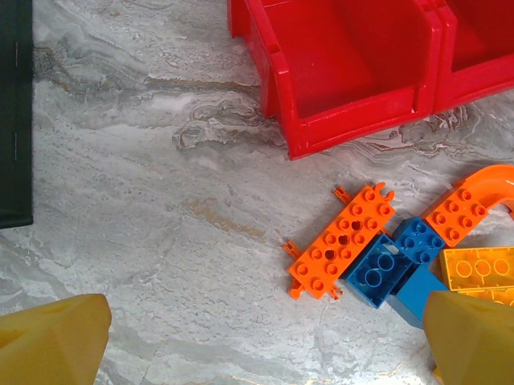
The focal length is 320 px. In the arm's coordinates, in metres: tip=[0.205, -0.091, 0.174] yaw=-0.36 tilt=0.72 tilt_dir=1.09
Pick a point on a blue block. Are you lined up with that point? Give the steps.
Blue block: at (414, 237)
Going straight down, the gripper lands at: (245, 291)
Offset right in the image ≈ 0.134 m
Offset up in the image ≈ 0.041 m
Image right, in the arm's axes = (cos(yaw), sin(yaw)) = (cos(-0.36), sin(-0.36)) = (0.936, -0.352)
Image up, in the arm's axes = (-sin(yaw), cos(yaw)) = (0.352, 0.936)
Move = offset right × image right + offset up × image up = 0.134 × (0.936, -0.352) + 0.041 × (0.352, 0.936) = (0.140, -0.009) m
New position = tip + move = (0.205, -0.091) + (0.140, -0.009) = (0.345, -0.100) m
Length of the move = √(0.140² + (-0.009)²) = 0.140 m
Lined up (within 0.02 m)? 0.140 ≥ 0.02, so no
